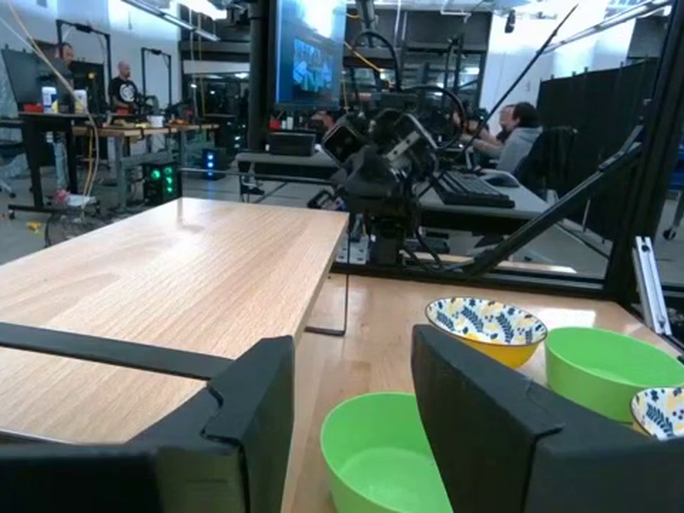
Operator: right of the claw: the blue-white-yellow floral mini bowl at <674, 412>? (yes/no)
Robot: Yes.
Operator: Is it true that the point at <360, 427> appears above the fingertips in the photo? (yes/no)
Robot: No.
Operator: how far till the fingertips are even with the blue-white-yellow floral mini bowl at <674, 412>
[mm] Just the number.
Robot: 211
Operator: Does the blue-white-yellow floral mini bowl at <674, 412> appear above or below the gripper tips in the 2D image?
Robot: Below.
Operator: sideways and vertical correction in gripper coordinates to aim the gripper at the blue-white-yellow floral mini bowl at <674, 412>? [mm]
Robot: 288 to the right, 186 down
